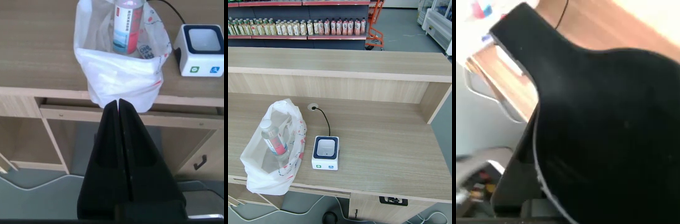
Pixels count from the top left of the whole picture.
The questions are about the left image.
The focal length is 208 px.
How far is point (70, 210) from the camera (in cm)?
98.5
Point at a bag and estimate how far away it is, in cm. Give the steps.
Pixel: (116, 68)
Edge pixels: (74, 52), (165, 59)
Size in the image = sqrt((165 - 74)**2 + (59 - 52)**2) = 91 px
Real size ~ 17.4 cm
Depth = focal length * real size / size in the image = 208 * 17.4 / 91 = 39.8 cm
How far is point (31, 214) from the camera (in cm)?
98.1
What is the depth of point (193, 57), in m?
0.44
